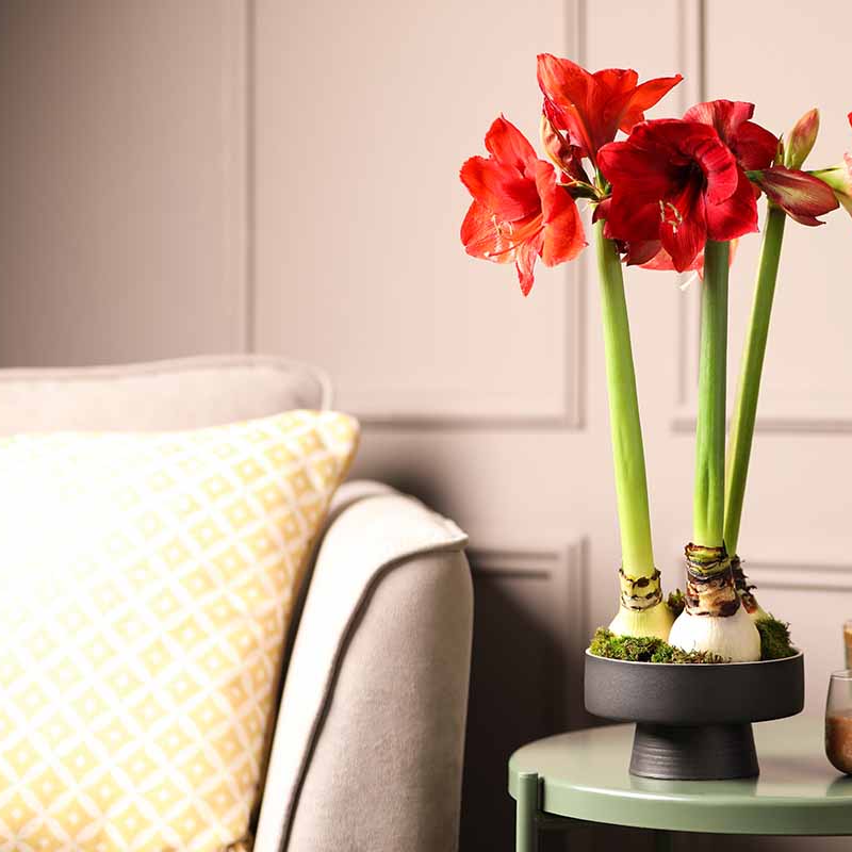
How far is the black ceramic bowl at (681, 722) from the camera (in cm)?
264.9
